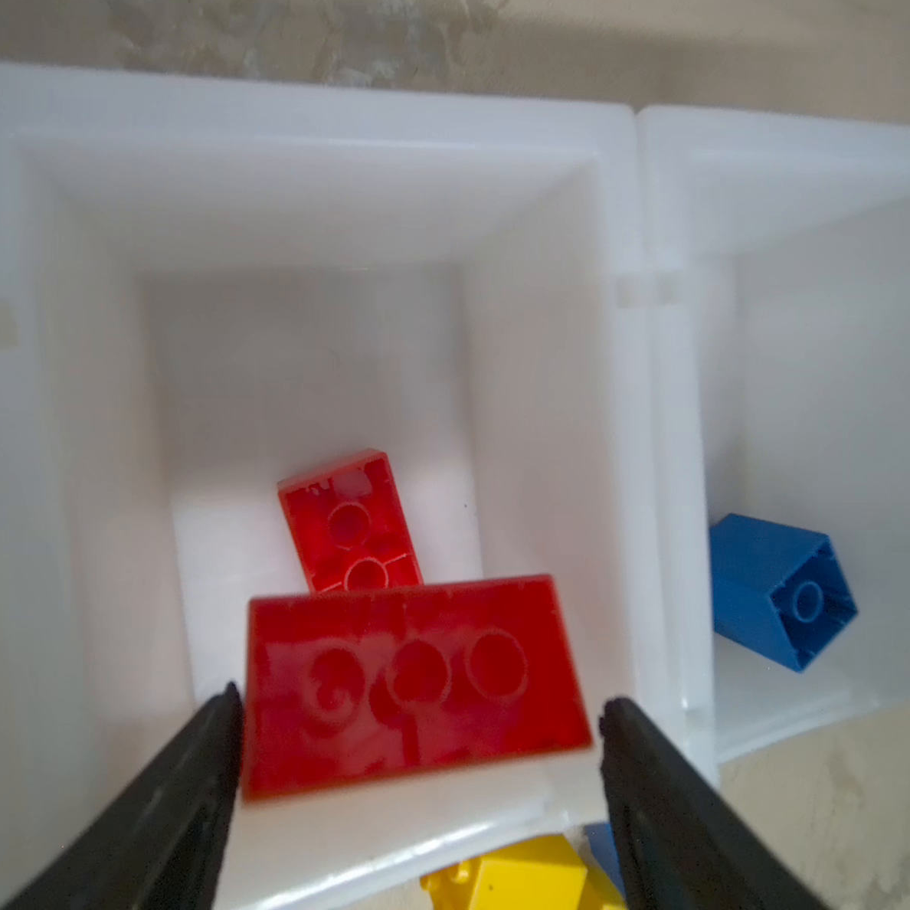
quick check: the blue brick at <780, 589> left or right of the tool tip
The blue brick at <780, 589>? right.
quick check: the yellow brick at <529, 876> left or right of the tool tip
The yellow brick at <529, 876>? right.
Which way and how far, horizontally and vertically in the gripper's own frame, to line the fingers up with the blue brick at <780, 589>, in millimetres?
You'd move 120 millimetres to the right and 34 millimetres down.
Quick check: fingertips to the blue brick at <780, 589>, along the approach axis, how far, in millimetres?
I'd say 73 millimetres.
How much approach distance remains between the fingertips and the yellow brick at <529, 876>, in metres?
0.020 metres along the approach axis.
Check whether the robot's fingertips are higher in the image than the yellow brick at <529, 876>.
Yes.
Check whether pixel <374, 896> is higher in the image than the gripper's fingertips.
No.
